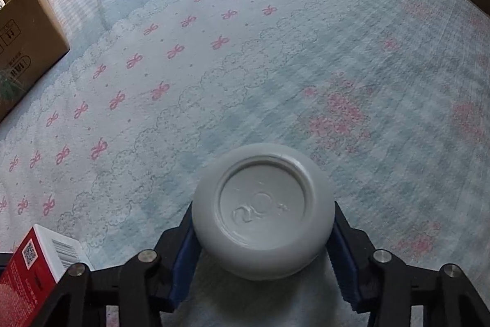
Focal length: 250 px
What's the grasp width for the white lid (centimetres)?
5.4

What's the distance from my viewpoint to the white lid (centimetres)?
8.9

